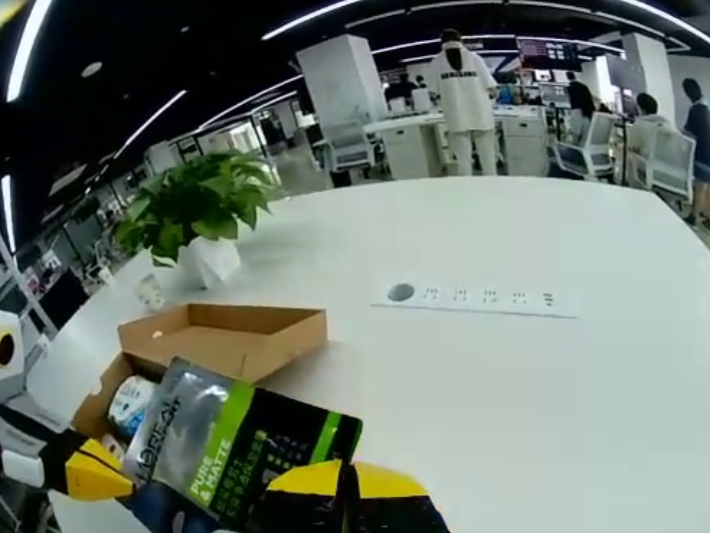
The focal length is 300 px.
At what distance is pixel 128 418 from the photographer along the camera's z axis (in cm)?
26.7

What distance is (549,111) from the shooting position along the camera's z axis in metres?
2.309

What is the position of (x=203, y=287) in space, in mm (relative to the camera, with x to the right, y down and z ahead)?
(-361, 39, 664)

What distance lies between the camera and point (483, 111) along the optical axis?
216.2 cm

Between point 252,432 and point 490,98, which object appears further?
point 490,98

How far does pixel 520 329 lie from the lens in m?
0.322

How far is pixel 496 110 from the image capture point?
2.763 meters

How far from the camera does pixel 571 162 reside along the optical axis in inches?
81.76

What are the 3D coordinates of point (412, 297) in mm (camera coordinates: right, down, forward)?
(82, 43, 429)

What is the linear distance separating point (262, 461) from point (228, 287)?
1.846 ft

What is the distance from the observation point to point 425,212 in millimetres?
681

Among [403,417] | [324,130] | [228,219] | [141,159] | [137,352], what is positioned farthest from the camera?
[141,159]

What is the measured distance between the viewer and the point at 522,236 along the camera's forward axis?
499 mm

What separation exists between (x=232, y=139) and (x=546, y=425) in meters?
7.193

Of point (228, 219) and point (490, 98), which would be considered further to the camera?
point (490, 98)

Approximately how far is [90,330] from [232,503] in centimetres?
108.9

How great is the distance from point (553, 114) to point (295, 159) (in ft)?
14.240

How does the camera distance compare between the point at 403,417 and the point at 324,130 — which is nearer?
the point at 403,417

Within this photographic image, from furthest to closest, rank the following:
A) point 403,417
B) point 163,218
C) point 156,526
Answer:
point 163,218 > point 403,417 > point 156,526

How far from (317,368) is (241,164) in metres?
0.480

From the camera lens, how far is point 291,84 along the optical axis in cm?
533.7

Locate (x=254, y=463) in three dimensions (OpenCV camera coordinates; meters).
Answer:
(-0.050, 0.095, 0.121)

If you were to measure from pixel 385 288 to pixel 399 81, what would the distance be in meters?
6.273
